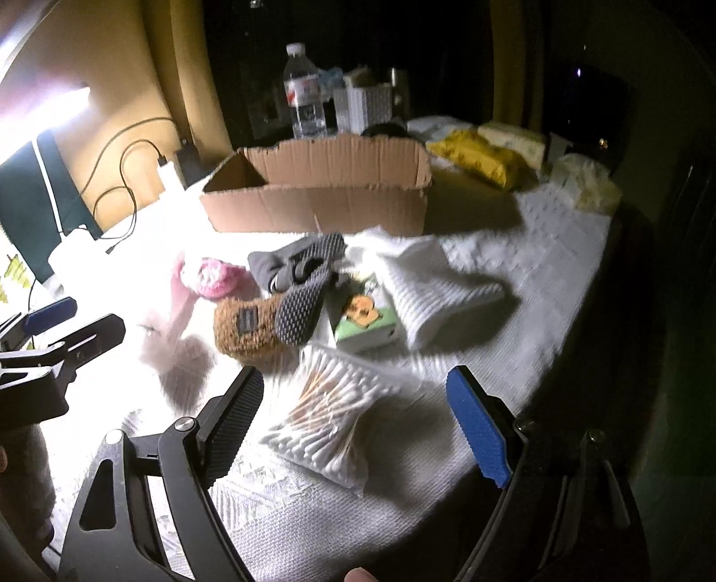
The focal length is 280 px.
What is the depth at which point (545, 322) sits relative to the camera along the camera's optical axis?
0.205 metres

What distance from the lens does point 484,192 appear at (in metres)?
0.348

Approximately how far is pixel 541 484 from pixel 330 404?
12.2 cm

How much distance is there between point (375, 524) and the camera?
0.122 meters

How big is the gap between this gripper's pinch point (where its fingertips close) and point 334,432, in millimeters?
43

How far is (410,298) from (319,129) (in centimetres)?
42.2

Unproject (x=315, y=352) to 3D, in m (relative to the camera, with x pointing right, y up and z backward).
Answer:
(-0.026, -0.039, -0.177)

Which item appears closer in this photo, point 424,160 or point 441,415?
point 441,415

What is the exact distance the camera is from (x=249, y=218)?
0.292 m

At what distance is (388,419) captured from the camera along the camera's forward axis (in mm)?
169

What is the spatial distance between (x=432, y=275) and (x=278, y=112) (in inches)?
27.03

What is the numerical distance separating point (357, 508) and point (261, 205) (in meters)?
0.284

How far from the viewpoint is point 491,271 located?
0.249 m

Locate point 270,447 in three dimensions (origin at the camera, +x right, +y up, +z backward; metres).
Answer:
(-0.049, -0.091, -0.139)

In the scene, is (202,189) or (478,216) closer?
(202,189)

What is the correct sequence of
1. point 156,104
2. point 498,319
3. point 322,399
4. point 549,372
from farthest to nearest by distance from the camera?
1. point 156,104
2. point 498,319
3. point 549,372
4. point 322,399

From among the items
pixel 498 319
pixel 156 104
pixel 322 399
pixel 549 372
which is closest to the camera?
pixel 322 399

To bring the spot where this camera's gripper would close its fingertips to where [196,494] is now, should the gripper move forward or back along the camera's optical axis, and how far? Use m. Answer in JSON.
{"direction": "back", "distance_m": 0.085}

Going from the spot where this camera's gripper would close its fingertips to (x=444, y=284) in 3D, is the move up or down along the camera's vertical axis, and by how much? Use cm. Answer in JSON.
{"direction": "up", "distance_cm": 4.3}

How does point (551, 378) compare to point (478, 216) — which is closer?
point (551, 378)

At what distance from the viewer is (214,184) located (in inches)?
11.89

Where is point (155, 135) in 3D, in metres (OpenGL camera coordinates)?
(-0.337, 0.264, -0.318)

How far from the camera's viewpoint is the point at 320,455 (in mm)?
129

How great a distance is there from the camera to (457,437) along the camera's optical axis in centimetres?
15.5

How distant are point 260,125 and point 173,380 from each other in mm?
656

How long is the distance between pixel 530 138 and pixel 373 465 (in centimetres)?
50.1

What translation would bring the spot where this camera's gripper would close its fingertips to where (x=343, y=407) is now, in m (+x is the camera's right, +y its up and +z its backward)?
(-0.008, -0.029, -0.017)
